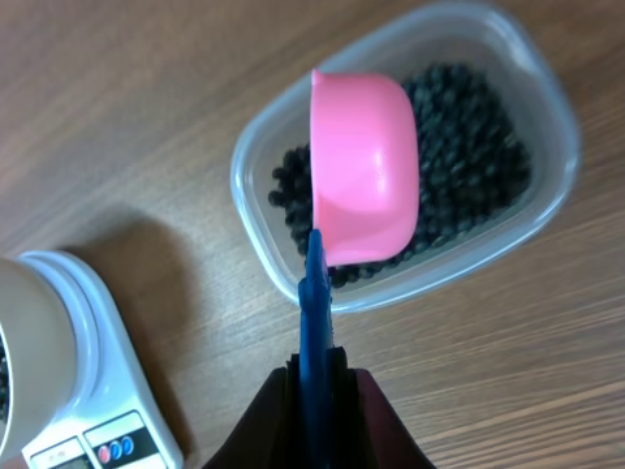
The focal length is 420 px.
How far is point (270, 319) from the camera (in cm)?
30.9
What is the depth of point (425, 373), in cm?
27.2
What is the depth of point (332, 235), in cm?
15.5
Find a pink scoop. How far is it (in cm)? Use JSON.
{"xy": [362, 128], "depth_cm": 15.1}
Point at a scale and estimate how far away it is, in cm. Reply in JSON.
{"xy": [106, 434], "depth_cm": 34.0}
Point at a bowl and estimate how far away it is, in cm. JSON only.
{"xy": [455, 31], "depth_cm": 19.6}
